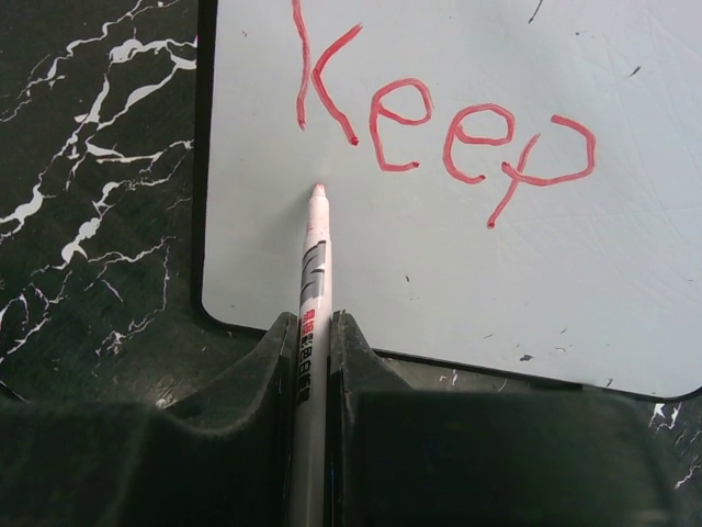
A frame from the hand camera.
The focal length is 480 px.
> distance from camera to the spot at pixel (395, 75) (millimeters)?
Approximately 159 mm
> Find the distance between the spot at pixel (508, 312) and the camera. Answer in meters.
Approximately 0.238 m
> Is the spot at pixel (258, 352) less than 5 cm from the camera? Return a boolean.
False
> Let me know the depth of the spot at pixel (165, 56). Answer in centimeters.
Approximately 28.8 cm
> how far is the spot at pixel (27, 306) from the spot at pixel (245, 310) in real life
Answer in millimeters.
Approximately 123 mm
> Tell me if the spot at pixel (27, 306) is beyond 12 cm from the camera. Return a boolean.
True
